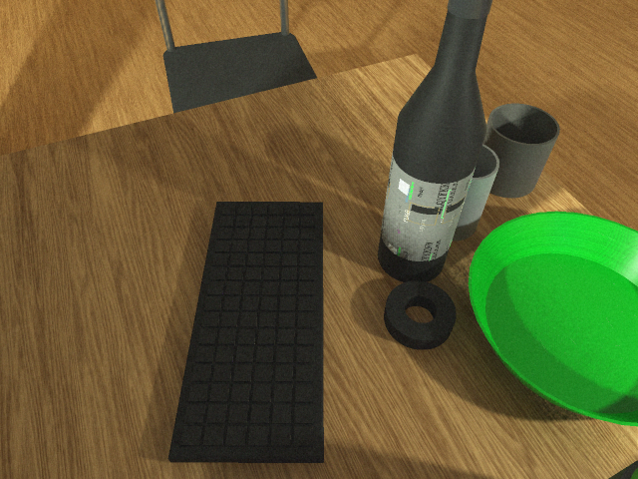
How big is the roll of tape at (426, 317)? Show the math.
Real span ≈ 6.8 cm
Opposite edges: (386, 304), (452, 326)
Span in the image = √((452 − 386)² + (326 − 304)²) = 70 px
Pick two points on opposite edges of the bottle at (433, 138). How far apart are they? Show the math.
Real span ≈ 7.2 cm
Opposite edges: (396, 133), (482, 146)
Span in the image = √((482 − 396)² + (146 − 133)²) = 87 px
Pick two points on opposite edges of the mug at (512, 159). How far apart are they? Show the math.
Real span ≈ 11.7 cm
Opposite edges: (500, 195), (530, 106)
Span in the image = √((530 − 500)² + (195 − 106)²) = 94 px
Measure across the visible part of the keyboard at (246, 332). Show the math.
Real span ≈ 12.8 cm
Opposite edges: (192, 332), (322, 332)
Span in the image = 322 − 192 = 130 px
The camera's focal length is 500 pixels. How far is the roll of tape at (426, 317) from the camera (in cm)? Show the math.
Depth = focal length × real span / span in the image = 500 × 6.8 / 70 = 48.6 cm
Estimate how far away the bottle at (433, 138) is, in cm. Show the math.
Depth = focal length × real span / span in the image = 500 × 7.2 / 87 = 41.4 cm
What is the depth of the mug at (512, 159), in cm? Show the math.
Depth = focal length × real span / span in the image = 500 × 11.7 / 94 = 62.2 cm
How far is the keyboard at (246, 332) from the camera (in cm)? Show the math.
Depth = focal length × real span / span in the image = 500 × 12.8 / 130 = 49.2 cm
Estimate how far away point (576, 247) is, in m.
0.567
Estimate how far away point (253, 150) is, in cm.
69.4
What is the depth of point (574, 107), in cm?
220.6
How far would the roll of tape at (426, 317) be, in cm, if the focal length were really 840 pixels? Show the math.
Depth = focal length × real span / span in the image = 840 × 6.8 / 70 = 81.6 cm
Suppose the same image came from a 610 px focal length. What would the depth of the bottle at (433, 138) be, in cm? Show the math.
Depth = focal length × real span / span in the image = 610 × 7.2 / 87 = 50.5 cm
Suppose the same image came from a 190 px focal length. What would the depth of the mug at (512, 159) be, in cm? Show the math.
Depth = focal length × real span / span in the image = 190 × 11.7 / 94 = 23.6 cm
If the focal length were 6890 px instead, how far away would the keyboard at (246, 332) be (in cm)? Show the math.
Depth = focal length × real span / span in the image = 6890 × 12.8 / 130 = 678.4 cm
